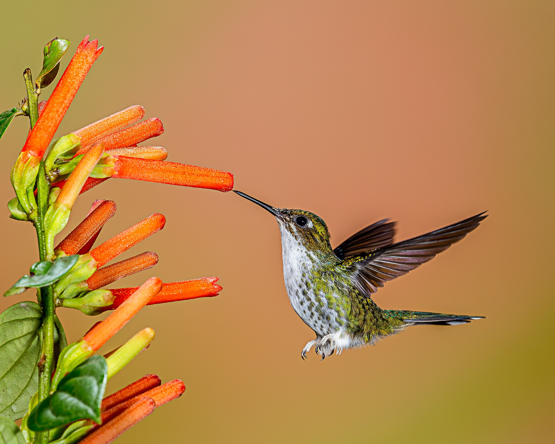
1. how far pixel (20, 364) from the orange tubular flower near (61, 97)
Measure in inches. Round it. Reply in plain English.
About 3 in, straight-line.
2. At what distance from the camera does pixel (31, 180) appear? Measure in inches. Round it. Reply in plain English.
Pixel (31, 180) sits about 9 in away.
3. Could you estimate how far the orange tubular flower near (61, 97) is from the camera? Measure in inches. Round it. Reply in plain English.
It's about 9 in away.
